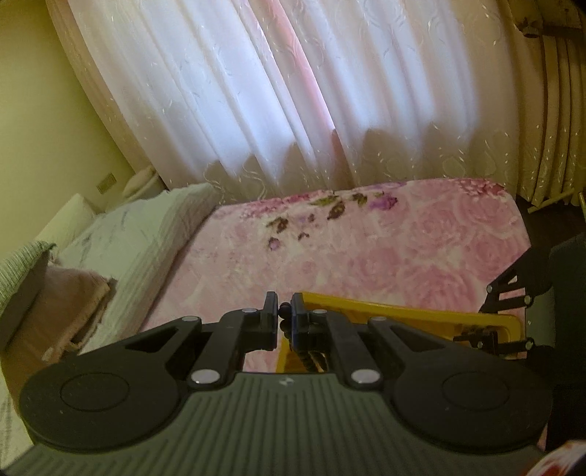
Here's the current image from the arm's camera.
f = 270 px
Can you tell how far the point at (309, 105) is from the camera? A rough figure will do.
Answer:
Looks like 104 cm.
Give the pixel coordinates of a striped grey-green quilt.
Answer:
(128, 249)
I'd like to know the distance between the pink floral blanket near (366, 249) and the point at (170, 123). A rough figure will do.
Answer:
Just about 139 cm.
